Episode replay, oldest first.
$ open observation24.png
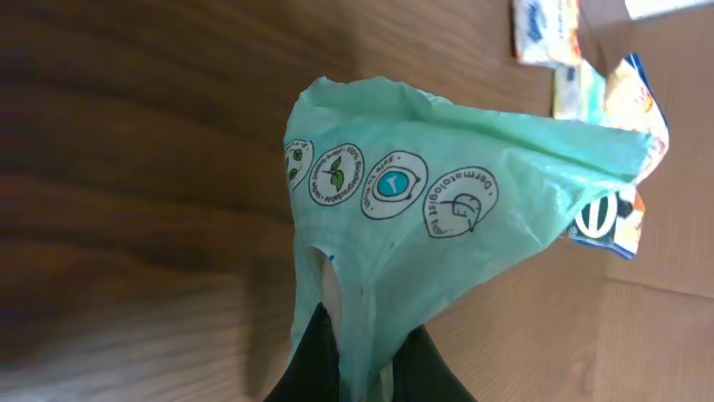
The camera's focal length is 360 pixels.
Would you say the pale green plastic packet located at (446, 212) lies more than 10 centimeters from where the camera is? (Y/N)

N

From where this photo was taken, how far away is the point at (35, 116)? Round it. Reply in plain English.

Somewhere near 8 centimeters.

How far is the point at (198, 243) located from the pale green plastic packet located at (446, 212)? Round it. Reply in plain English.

Straight line: 8 centimeters.

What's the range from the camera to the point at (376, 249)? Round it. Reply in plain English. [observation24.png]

It's roughly 8 centimeters from the lens.

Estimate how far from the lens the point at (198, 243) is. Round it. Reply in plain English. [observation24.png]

Depth: 11 centimeters.

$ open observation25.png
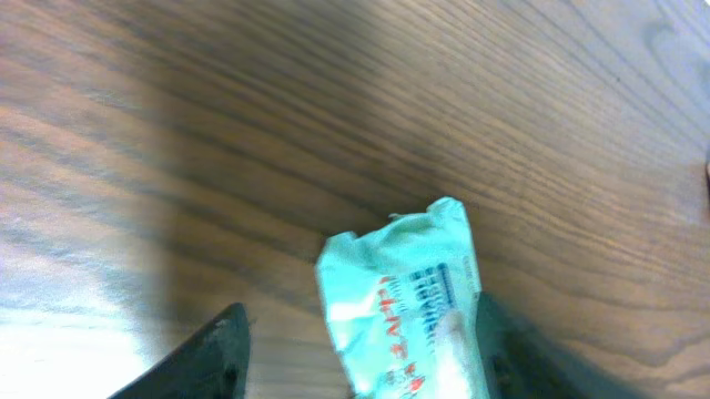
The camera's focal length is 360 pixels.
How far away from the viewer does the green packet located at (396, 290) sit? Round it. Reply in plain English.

It's 13 centimeters away.

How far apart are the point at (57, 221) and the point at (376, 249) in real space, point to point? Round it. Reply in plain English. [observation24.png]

I'd say 8 centimeters.

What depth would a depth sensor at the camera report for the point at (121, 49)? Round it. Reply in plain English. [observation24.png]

It's roughly 10 centimeters from the lens.

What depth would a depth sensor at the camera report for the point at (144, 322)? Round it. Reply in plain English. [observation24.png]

About 10 centimeters from the camera.

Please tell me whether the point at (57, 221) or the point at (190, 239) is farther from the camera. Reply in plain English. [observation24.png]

The point at (190, 239) is further.

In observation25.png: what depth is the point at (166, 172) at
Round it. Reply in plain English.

Around 12 centimeters.

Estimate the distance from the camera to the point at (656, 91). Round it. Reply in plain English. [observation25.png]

Maybe 28 centimeters.

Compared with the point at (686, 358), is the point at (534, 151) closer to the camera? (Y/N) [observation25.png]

Y

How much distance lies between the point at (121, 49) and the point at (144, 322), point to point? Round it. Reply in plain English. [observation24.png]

approx 8 centimeters

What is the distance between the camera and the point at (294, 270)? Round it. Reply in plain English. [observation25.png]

It's roughly 14 centimeters from the lens.

